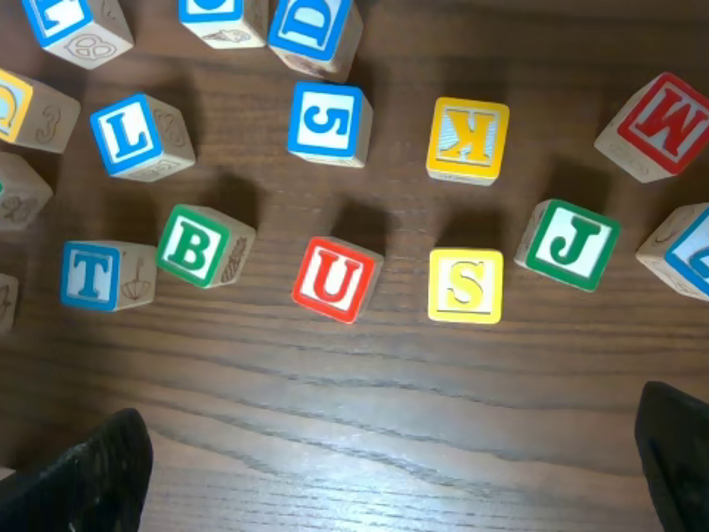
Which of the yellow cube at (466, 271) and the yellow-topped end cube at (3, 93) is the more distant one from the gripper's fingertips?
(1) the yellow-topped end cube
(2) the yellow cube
1
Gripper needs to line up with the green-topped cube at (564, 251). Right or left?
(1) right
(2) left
1
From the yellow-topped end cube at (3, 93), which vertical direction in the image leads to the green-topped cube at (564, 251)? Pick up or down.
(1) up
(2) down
2
